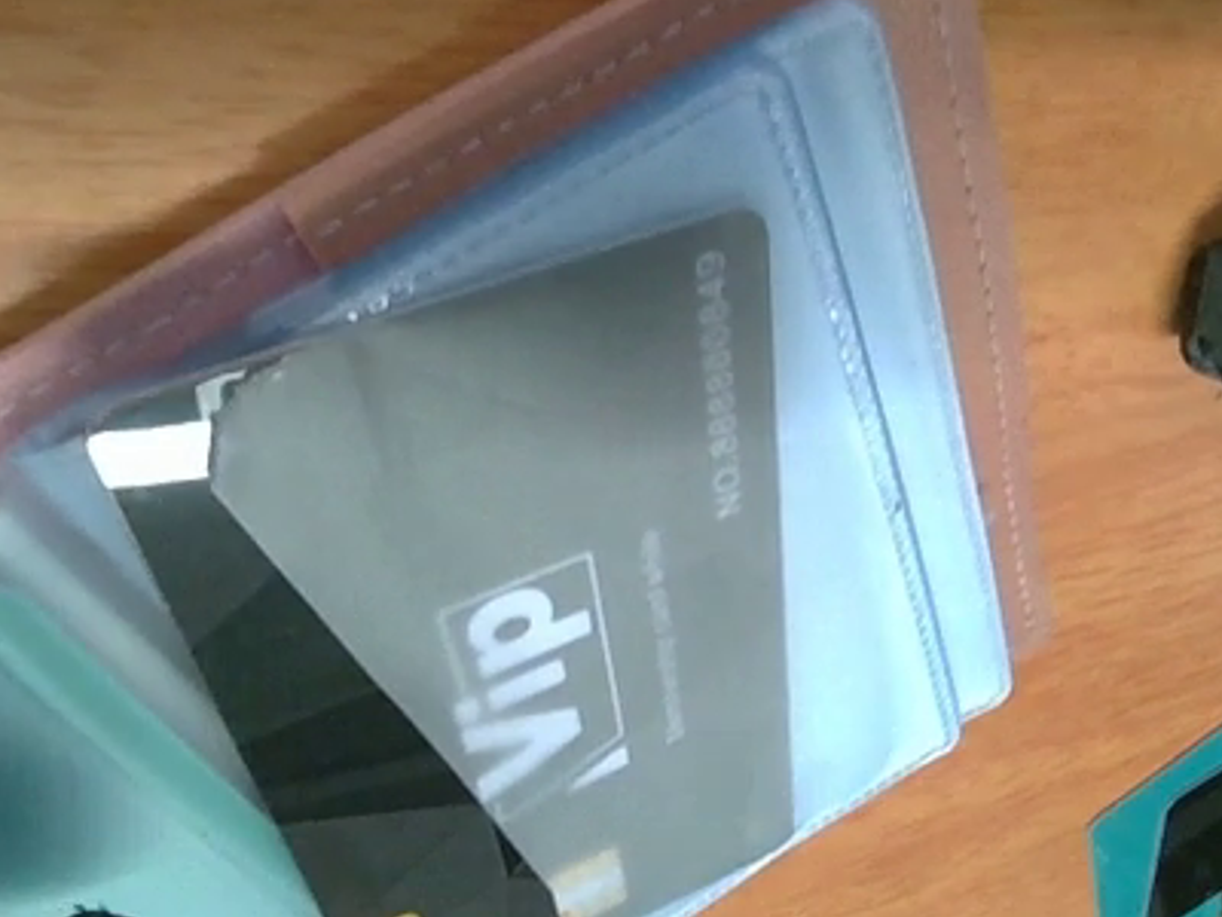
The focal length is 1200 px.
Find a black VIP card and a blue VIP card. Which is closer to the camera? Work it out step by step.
Black VIP card: at (496, 499), depth: about 10.0 cm
Blue VIP card: at (1128, 835), depth: about 22.8 cm
Comparison: 10.0 < 22.8
Closer to the camera: black VIP card
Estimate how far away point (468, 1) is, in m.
0.09
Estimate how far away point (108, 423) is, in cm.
8.3
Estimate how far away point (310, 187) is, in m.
0.09
